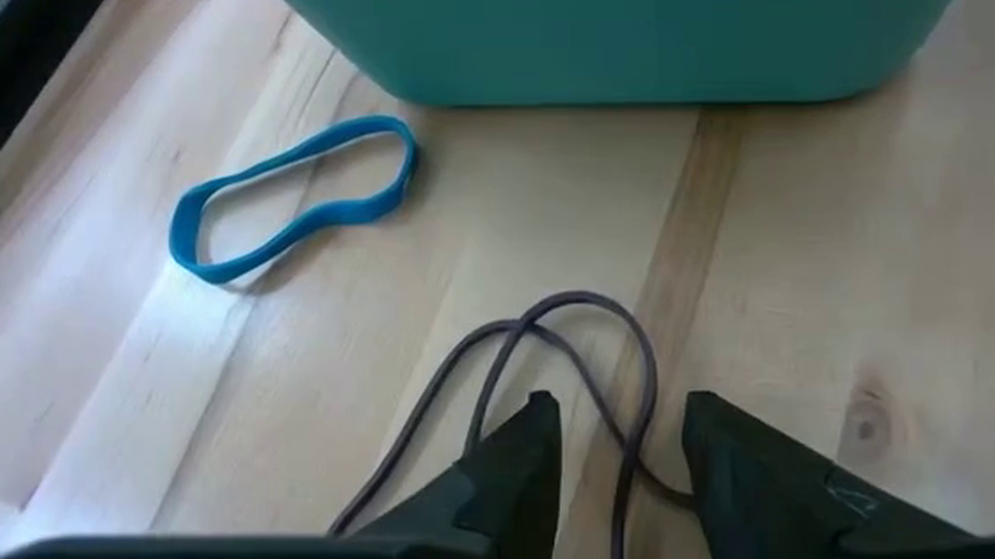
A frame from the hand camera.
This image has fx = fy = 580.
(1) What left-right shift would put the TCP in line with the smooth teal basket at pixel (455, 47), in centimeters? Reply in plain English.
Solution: 3.5 cm to the left to line up with the smooth teal basket.
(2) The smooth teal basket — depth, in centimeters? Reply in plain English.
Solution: Maybe 11.8 cm.
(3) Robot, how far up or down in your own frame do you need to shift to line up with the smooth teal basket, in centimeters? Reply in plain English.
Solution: Target offset 6.7 cm up.
